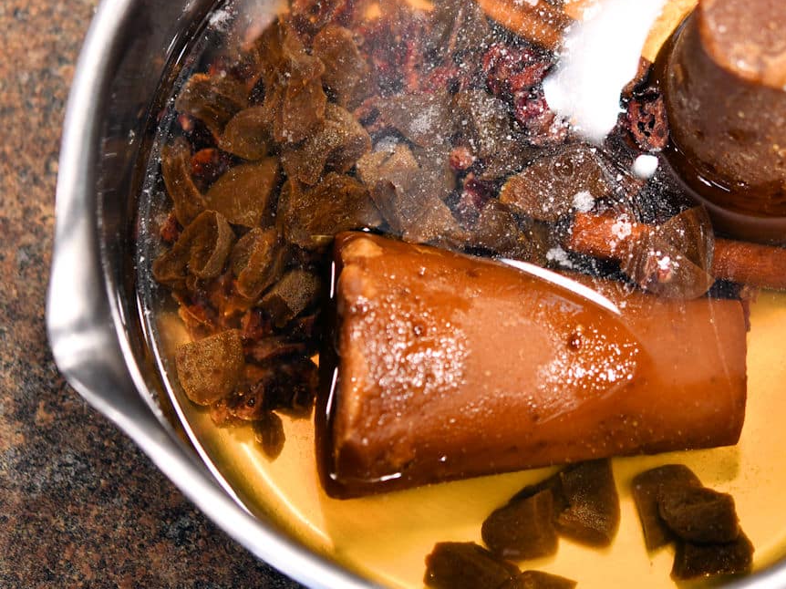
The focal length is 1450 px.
Give an estimate of the overall length of the dark dried spice near (558, 183). Give it in centimetres.
2.5

So how long's the brown sugar block near (515, 370) in centimetres?
8.6

What does the dark dried spice near (558, 183) measure across in centimetres?
1.4

